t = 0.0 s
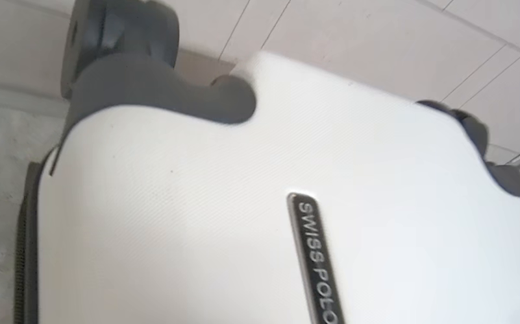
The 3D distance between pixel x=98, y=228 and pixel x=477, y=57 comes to 0.53 metres.
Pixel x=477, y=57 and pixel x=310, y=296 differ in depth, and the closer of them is pixel x=310, y=296.
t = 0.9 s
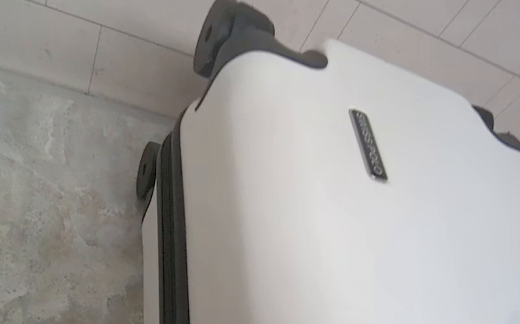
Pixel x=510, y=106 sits 0.74 metres from the camera.
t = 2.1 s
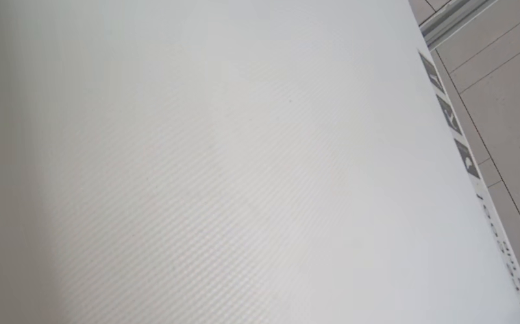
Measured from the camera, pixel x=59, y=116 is 0.08 metres away.
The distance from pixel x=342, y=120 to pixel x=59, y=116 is 0.09 metres.
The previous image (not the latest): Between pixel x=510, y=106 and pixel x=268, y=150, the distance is 0.62 metres.
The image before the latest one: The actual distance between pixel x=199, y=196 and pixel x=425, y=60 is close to 0.48 metres.
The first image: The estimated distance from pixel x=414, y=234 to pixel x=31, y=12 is 0.36 metres.
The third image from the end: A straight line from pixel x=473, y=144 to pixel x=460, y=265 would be 0.10 metres long.
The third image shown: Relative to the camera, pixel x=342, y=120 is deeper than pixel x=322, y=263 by 0.04 metres.
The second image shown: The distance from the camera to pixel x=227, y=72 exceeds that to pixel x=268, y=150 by 0.05 metres.
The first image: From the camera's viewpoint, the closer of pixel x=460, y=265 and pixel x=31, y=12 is pixel x=460, y=265.
